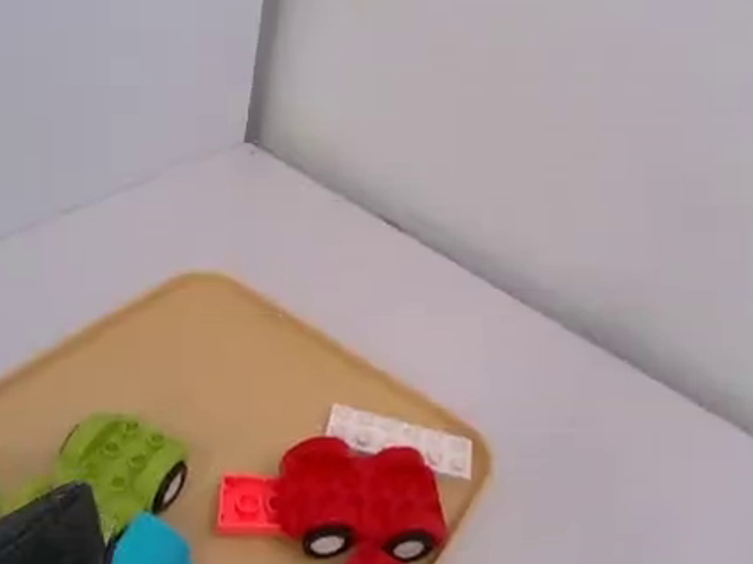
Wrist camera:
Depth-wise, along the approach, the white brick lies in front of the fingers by 287 millimeters.
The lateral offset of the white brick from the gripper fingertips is 26 millimeters left.
